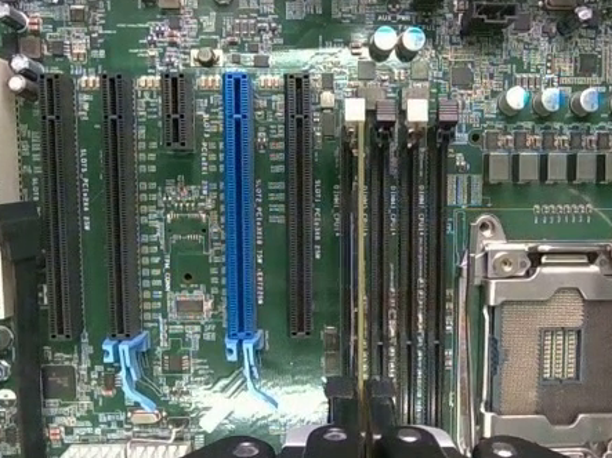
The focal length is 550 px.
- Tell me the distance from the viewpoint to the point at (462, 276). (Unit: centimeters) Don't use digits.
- Nineteen centimetres.
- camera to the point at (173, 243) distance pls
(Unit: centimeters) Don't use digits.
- Twenty centimetres.
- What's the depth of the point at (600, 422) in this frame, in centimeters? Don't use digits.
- Nineteen centimetres.
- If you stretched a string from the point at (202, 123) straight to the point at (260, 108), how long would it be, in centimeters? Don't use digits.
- Two centimetres.
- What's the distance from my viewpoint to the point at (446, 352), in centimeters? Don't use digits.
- Twenty centimetres.
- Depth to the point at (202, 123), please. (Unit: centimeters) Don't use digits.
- Nineteen centimetres.
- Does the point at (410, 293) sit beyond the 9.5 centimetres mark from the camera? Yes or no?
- Yes.
